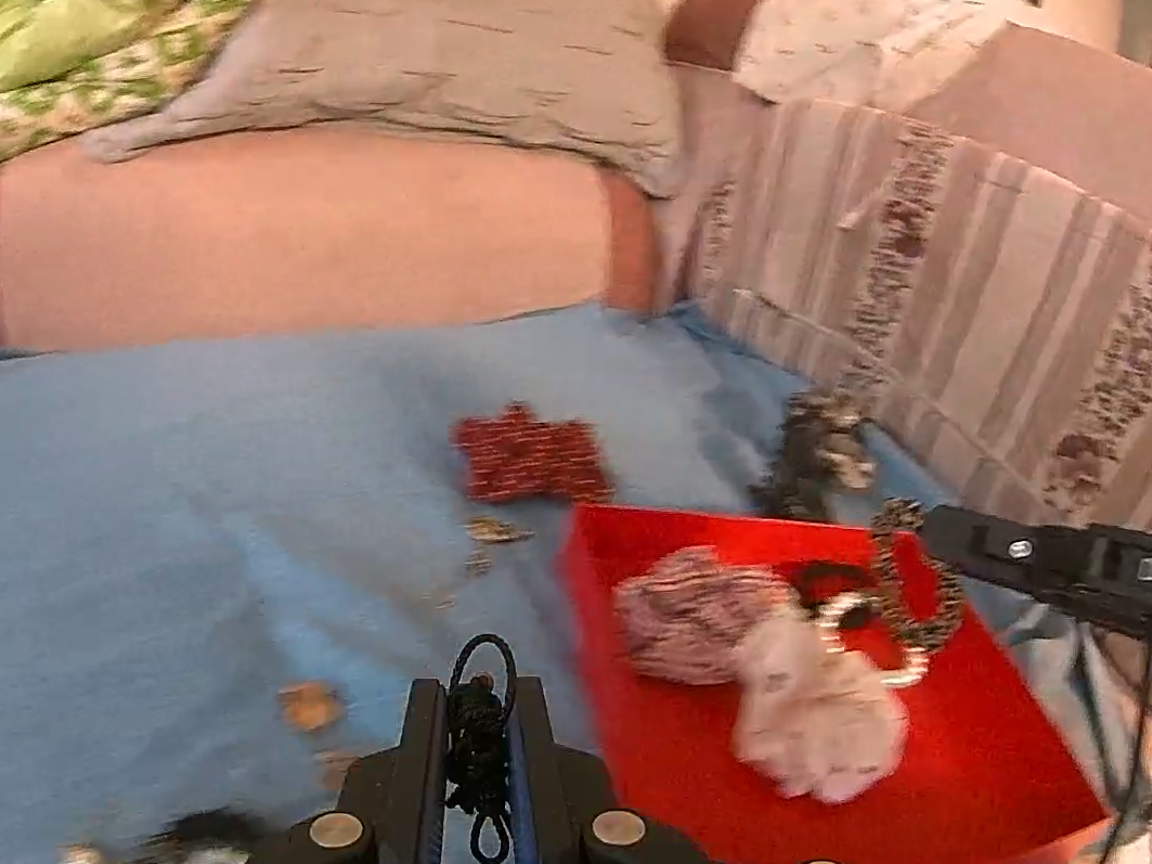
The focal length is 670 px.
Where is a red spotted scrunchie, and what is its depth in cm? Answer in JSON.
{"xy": [532, 459], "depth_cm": 38.0}
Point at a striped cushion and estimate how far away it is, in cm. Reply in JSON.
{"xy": [971, 280], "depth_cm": 44.6}
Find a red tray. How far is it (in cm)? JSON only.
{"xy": [993, 778], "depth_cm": 24.0}
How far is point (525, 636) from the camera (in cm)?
30.9
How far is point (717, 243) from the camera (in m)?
0.70
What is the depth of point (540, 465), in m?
0.38
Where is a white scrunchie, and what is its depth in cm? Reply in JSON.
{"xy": [819, 724], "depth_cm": 23.6}
